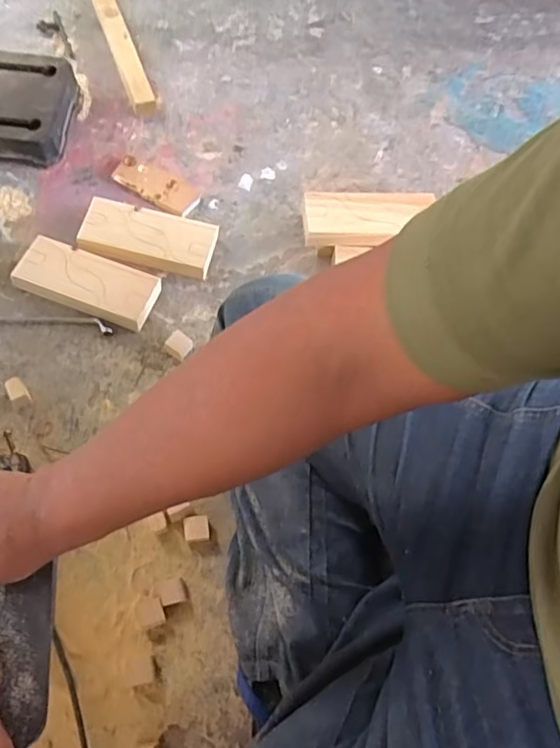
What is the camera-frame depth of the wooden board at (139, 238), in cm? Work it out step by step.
Opposite edges: (81, 224), (213, 255)
Real size across the view ≈ 18.6 cm
Size in the image = √((213 − 81)² + (255 − 224)²) = 136 px
Focal length ≈ 560 px
Distance = focal length × real size ÷ size in the image = 560 × 18.6 ÷ 136 = 76.6 cm
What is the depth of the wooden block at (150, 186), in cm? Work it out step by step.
Opposite edges: (115, 166), (196, 206)
Real size across the view ≈ 13.0 cm
Size in the image = √((196 − 115)² + (206 − 166)²) = 90 px
Distance = focal length × real size ÷ size in the image = 560 × 13.0 ÷ 90 = 80.9 cm
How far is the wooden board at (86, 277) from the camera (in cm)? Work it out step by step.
Opposite edges: (19, 260), (152, 309)
Real size across the view ≈ 18.7 cm
Size in the image = √((152 − 19)² + (309 − 260)²) = 142 px
Distance = focal length × real size ÷ size in the image = 560 × 18.7 ÷ 142 = 73.7 cm
